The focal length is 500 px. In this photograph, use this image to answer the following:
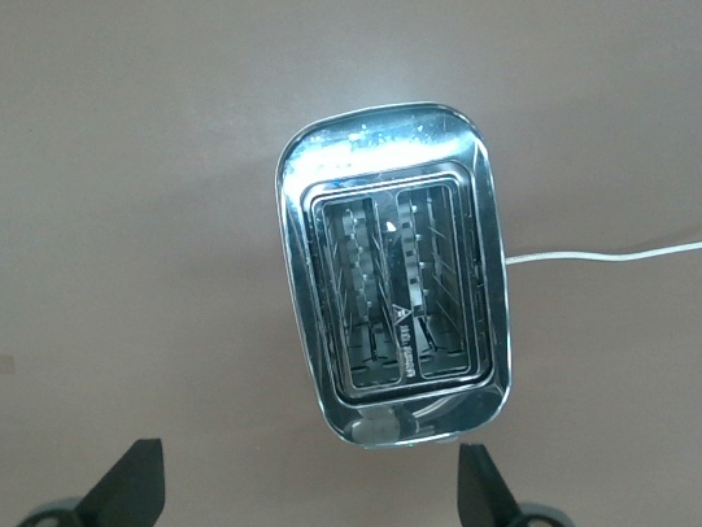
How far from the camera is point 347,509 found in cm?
59.5

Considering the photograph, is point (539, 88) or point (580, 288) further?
point (580, 288)

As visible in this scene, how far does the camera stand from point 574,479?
23.25 inches

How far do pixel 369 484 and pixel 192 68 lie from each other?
500 millimetres

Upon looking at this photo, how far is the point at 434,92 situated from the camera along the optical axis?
51.2 cm

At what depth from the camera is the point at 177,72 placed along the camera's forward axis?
50.6 centimetres

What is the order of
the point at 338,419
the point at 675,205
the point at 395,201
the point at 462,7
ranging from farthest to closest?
the point at 675,205 → the point at 462,7 → the point at 338,419 → the point at 395,201

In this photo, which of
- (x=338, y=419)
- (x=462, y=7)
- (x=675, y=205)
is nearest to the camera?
(x=338, y=419)

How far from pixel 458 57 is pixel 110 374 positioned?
50.6 cm

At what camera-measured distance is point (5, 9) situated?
19.47 inches

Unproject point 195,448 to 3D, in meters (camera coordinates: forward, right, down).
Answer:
(0.577, -0.181, 0.215)

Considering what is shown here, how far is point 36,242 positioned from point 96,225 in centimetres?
6.8

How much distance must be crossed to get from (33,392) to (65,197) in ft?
0.740

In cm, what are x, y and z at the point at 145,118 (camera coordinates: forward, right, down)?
(51.3, -21.0, -14.8)

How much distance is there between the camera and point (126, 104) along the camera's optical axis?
0.511 m

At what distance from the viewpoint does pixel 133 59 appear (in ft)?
1.652

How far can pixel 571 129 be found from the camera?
520 mm

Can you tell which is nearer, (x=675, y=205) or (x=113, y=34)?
(x=113, y=34)

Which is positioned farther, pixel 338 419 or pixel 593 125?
pixel 593 125

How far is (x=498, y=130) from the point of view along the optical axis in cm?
51.9

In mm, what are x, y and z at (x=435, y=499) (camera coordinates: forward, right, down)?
(594, 101, 282)

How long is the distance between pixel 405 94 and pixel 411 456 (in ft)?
1.326

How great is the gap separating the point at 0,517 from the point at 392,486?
46.7cm
